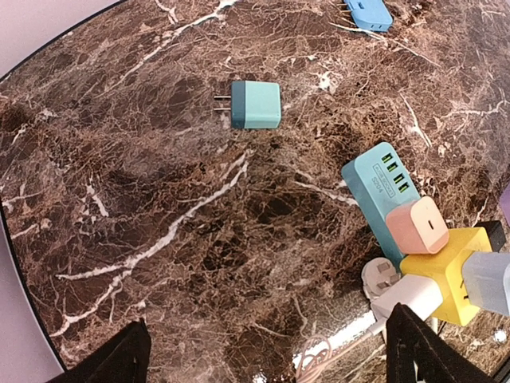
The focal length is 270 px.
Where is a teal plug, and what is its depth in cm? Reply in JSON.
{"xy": [256, 109], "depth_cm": 23.3}
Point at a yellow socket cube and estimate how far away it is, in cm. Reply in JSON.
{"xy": [441, 266], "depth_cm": 15.6}
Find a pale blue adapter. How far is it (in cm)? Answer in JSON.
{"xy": [379, 183], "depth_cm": 22.3}
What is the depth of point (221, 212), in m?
0.244
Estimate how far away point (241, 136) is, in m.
0.256
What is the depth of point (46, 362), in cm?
20.8
